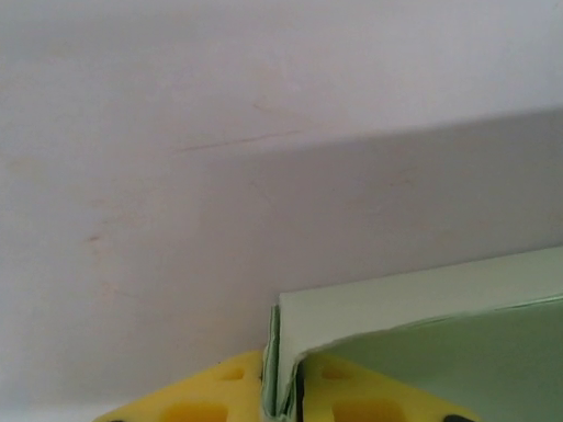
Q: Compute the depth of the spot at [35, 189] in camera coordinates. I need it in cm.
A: 9.1 cm
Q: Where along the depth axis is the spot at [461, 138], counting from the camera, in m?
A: 0.095 m
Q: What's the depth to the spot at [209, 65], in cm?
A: 8.9 cm
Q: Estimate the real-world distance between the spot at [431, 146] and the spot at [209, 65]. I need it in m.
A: 0.051 m
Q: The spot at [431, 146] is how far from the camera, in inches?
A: 3.8 in
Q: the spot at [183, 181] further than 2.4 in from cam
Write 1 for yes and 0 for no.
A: 1
